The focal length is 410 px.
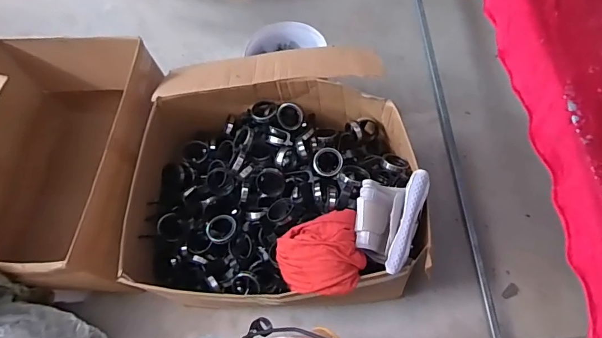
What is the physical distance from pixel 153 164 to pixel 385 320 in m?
0.775

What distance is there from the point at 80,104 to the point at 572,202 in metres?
1.568

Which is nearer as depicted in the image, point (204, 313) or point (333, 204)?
point (333, 204)

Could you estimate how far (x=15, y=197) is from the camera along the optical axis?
1283mm

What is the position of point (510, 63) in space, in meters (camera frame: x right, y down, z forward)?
(0.383, -0.192, 0.712)

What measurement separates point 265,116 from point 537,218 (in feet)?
3.019

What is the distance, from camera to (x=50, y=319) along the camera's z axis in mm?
1017

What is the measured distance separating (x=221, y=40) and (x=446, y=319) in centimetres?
138.0

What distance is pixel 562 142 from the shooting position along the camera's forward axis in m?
0.575

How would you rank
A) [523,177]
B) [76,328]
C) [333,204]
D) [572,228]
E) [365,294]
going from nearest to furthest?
1. [572,228]
2. [333,204]
3. [76,328]
4. [365,294]
5. [523,177]

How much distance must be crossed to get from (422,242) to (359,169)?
23.6 centimetres

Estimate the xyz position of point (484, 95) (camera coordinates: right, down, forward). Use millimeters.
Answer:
(653, -261, 1391)

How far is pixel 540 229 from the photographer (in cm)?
122.2

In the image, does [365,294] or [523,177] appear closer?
[365,294]

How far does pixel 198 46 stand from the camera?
1760 mm

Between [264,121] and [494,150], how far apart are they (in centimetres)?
80.7

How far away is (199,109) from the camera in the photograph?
1.231m

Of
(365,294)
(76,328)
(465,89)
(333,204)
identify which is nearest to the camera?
(333,204)

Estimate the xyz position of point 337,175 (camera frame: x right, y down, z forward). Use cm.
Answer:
(9.5, 1.8, 100.5)

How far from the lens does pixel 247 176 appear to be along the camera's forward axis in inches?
41.51

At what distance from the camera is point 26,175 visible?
131.1cm

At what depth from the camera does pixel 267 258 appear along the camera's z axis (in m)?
0.999

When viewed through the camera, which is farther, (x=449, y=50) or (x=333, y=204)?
(x=449, y=50)
